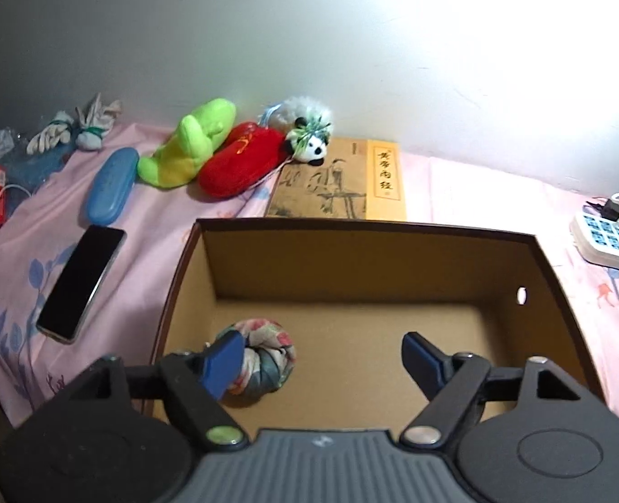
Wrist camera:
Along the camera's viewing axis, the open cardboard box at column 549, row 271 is 25.2 cm out.
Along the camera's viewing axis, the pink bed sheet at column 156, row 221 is 43.7 cm out.
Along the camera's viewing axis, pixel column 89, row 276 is 35.6 cm out.
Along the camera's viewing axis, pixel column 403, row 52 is 44.4 cm out.
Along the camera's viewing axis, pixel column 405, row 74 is 47.1 cm out.
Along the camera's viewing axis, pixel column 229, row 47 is 47.7 cm out.
